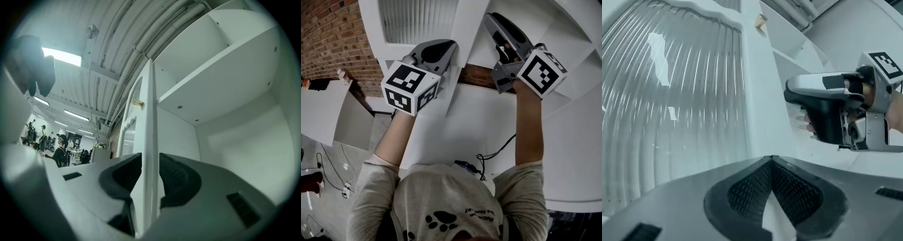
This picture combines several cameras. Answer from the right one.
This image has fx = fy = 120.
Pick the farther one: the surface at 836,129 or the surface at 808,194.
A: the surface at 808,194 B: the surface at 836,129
B
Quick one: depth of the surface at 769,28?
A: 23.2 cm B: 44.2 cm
B
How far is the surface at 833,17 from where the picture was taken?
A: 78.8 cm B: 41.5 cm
A
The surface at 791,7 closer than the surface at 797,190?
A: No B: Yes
A
